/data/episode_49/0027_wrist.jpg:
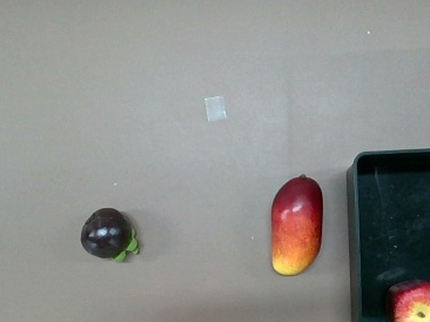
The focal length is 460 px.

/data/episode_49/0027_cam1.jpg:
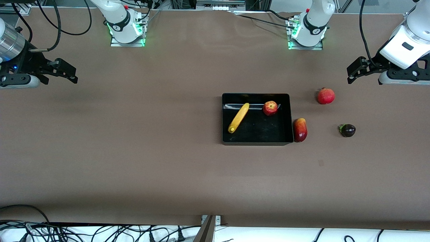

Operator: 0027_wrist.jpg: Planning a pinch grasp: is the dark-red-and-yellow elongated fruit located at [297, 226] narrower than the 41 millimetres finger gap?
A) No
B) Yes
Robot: A) No
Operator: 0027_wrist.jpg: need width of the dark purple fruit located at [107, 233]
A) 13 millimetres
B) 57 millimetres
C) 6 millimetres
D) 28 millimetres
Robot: B) 57 millimetres
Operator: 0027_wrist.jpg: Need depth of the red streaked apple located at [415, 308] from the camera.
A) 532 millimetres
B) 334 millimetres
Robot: A) 532 millimetres
